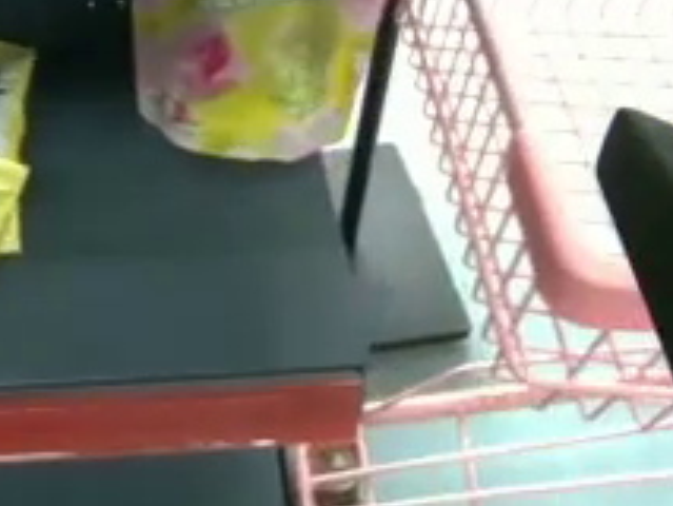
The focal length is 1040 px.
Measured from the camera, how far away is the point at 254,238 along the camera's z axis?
2.194 ft

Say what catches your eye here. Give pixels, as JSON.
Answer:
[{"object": "cart", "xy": [519, 210]}]

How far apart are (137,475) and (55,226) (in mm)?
388

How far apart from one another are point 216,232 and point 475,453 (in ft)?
1.689

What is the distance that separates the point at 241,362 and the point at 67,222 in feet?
0.481

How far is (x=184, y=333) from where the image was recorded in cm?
61.9

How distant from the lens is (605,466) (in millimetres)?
1145

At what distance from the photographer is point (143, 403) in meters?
0.600

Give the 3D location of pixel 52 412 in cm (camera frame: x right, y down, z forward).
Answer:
(-16.2, 9.3, 58.7)

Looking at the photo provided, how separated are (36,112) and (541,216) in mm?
408

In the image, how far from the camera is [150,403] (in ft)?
1.972

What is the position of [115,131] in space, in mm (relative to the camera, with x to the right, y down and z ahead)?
(-151, -82, 701)

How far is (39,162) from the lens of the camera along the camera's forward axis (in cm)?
67.5

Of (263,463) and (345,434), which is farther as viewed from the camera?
(263,463)

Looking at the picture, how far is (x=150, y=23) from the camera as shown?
25.95 inches

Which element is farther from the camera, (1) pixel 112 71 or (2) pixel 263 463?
(2) pixel 263 463

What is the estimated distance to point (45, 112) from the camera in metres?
0.701
